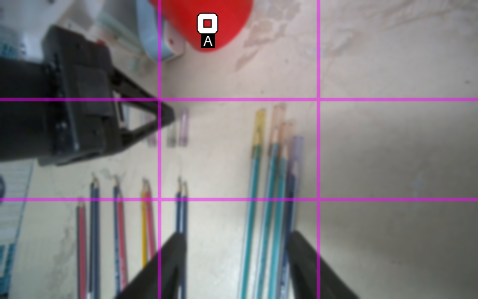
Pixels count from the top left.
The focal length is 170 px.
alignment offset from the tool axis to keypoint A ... left 3.5 cm / up 12.2 cm
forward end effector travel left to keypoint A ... 17.1 cm
